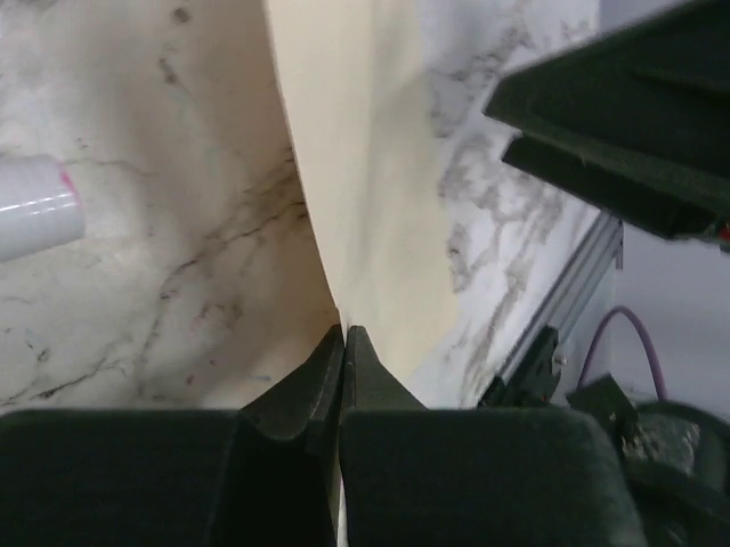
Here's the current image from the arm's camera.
In this picture, how far from the camera is the spot at (x=700, y=432)? Use cm. Tell me briefly. Answer: It's 27.1 cm away.
Which one is deeper in the image, the spot at (x=476, y=339) or the spot at (x=520, y=145)? Tell me briefly. Answer: The spot at (x=476, y=339) is the more distant one.
24 cm — is the spot at (x=56, y=386) closer than that to the camera? Reply YES or NO. Answer: YES.
